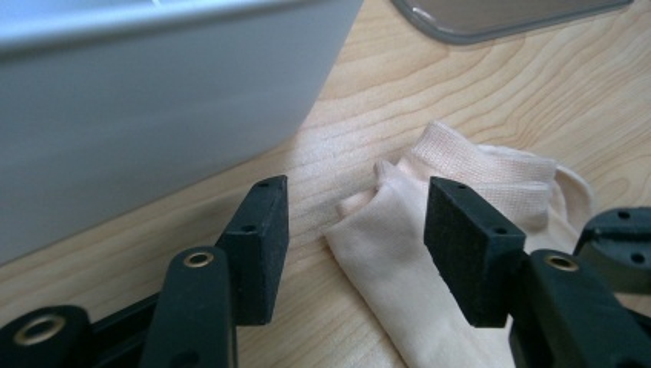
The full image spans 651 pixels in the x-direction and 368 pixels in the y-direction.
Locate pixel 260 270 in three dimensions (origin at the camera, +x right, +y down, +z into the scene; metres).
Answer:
(-0.014, 0.018, 0.071)

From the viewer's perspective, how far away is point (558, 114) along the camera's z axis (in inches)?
8.33

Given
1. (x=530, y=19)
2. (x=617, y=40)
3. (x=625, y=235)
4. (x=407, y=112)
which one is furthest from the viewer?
(x=617, y=40)

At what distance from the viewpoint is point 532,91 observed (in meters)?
0.214

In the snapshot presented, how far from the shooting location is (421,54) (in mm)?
197

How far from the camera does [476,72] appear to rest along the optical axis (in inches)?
8.08

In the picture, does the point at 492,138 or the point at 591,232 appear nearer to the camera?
the point at 591,232

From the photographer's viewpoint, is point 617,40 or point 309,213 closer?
point 309,213

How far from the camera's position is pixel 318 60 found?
0.310ft

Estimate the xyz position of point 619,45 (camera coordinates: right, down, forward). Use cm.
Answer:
(25.2, -12.0, 28.4)

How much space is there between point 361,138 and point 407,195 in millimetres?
45

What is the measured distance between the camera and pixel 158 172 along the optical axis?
0.318 feet

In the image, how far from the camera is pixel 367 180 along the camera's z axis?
0.146 metres

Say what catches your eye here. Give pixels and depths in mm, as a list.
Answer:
- cloth (376, 253): 108 mm

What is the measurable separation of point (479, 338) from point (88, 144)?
0.117 metres

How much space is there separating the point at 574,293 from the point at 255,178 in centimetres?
10.4

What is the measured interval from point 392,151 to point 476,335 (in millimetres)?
84

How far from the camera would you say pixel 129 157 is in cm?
8.1
